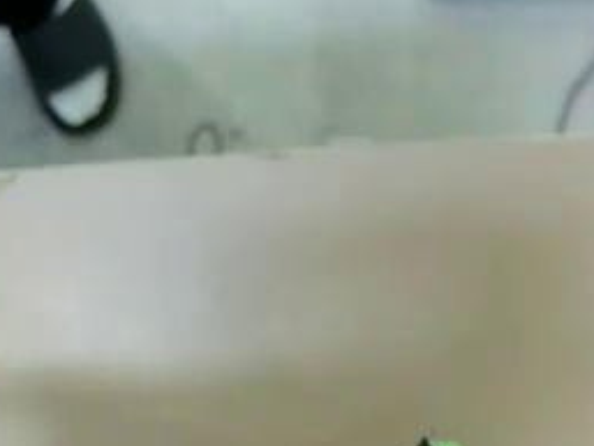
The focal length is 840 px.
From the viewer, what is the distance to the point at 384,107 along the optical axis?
3.374 ft

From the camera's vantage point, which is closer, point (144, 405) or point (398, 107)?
point (144, 405)

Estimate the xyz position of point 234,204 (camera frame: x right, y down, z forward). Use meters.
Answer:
(-0.013, -0.004, 0.171)

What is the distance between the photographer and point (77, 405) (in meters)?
0.17

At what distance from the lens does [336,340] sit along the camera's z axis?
17.3 centimetres

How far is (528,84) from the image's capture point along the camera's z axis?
40.43 inches

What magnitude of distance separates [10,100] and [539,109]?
0.66m

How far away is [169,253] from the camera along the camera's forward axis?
0.565ft

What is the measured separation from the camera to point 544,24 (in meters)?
1.02

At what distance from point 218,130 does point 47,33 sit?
0.24m

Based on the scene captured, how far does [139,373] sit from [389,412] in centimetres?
5.3

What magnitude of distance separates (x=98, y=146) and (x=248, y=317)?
89.4cm

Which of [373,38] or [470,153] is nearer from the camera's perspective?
[470,153]

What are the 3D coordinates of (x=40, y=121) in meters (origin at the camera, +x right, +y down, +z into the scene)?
(-0.315, -0.128, 1.009)

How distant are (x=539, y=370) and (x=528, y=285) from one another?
0.73 inches

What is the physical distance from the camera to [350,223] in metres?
0.17

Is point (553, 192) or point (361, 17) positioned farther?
point (361, 17)

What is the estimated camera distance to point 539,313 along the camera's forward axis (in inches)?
6.82

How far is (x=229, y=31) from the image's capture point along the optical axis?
1.02 m

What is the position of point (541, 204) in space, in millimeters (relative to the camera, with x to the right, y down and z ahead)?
(51, -4, 172)

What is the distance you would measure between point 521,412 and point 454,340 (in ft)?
0.07
